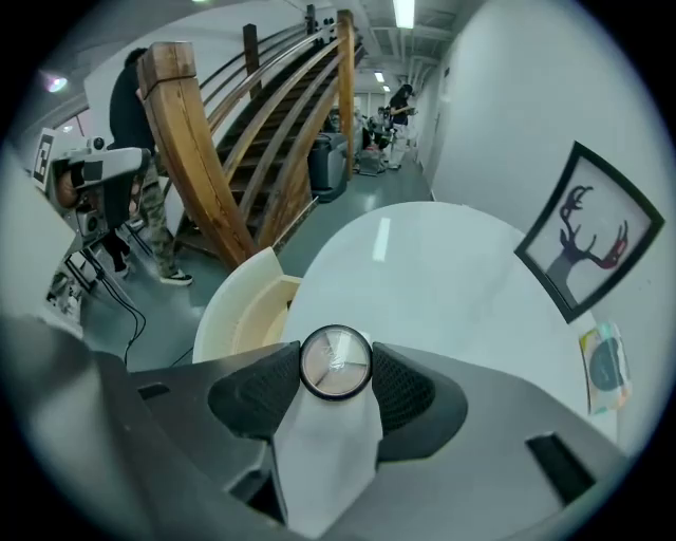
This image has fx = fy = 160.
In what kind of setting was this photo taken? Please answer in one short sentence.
The photo was taken indoors, in a long room with white walls and a grey floor.
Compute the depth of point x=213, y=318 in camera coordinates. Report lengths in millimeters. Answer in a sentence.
The estimated depth of point x=213, y=318 from the camera is 216 millimetres.
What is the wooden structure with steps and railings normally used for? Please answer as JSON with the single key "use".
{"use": "moving between floors"}
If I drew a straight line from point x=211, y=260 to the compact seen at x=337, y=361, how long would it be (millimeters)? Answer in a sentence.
A string stretched from point x=211, y=260 to the compact seen at x=337, y=361 would measure 1646 millimetres.
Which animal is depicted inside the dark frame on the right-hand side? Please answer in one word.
Deer
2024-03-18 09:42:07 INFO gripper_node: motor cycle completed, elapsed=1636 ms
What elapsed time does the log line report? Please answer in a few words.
1636 ms
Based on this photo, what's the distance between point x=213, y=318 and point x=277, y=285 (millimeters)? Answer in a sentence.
The estimated distance from point x=277, y=285 to point x=213, y=318 is 148 millimetres.
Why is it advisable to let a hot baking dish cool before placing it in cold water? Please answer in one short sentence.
A sudden change in temperature may cause the dish to crack or shatter.
